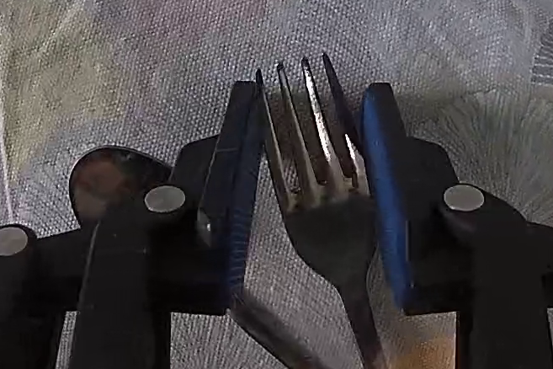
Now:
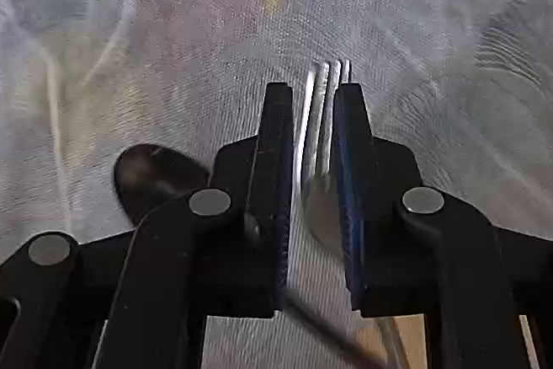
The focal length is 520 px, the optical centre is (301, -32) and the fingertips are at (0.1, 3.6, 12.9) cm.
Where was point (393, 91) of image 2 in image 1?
[430, 101]
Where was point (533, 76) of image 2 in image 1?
out of view
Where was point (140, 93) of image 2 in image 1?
[110, 74]
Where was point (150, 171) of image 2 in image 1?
[123, 182]
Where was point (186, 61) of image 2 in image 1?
[171, 38]
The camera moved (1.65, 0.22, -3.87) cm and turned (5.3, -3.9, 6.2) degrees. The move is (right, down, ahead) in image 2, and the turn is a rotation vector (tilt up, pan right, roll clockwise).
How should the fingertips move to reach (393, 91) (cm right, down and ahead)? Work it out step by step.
Same point in image 1: (430, 101)
Lens distortion: small
Without the rotation = (430, 101) rotated by (-5.3, 3.9, -6.2) degrees = (490, 139)
Disparity in x = 490 − 393 = 97 px
Pixels from centre = 490 − 301 = 189 px
Depth = (focal length × move right − pixels from centre × move ahead) ÷ disparity = (520 × 1.65 − 189 × (-3.87)) ÷ 97 = (858 − (-731.43)) ÷ 97 = 1589.43 ÷ 97 = 16.4 cm
Right of the camera ≈ 3.0 cm
Down from the camera ≈ 4.0 cm
From the fingertips = (right, down, depth) − fingertips = (3.0, 4.0, 16.4) − (0.1, 3.6, 12.9) = (2.9, 0.4, 3.5) cm
Between the fingers? no
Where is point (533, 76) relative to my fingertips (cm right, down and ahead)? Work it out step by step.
Same point in image 1: out of view, so can't triangulate
Estimated depth ≈ 15.4 cm
Right of the camera ≈ 7.5 cm
Down from the camera ≈ 3.5 cm
From the fingertips = (right, down, depth) − fingertips = (7.5, 3.5, 15.4) − (0.1, 3.6, 12.9) = (7.4, -0.1, 2.5) cm
Between the fingers? no
